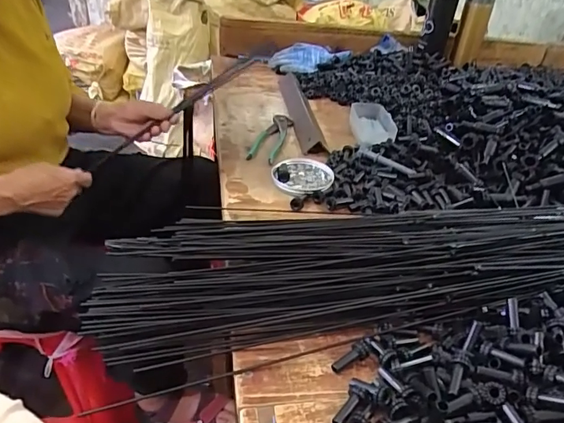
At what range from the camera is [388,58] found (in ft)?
3.27

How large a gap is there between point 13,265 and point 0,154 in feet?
0.54

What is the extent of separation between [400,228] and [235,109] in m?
0.46

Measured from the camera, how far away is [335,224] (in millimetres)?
545

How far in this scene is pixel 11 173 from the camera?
643mm

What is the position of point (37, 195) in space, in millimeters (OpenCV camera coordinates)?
(-341, -21, 656)

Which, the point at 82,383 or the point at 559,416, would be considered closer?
the point at 559,416

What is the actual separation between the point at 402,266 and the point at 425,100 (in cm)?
47.1

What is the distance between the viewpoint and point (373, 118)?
0.85 m

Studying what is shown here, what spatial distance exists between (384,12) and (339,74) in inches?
51.35

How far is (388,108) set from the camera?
0.85m

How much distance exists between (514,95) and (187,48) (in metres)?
1.35

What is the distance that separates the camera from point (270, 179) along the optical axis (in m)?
0.67

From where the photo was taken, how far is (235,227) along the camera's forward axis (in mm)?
554

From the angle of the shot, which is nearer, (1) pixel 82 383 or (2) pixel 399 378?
(2) pixel 399 378

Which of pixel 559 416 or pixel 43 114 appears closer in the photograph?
pixel 559 416

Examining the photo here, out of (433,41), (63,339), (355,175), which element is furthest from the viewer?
(433,41)

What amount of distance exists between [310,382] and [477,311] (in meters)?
0.19

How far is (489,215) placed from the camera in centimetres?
56.0

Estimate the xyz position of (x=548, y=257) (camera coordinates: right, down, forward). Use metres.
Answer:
(0.287, 0.049, 0.486)

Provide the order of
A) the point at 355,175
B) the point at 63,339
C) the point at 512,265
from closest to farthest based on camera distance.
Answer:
the point at 512,265
the point at 355,175
the point at 63,339

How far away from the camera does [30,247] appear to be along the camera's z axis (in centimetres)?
70.0

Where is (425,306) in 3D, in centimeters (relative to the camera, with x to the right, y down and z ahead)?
(14.5, 9.7, 45.9)
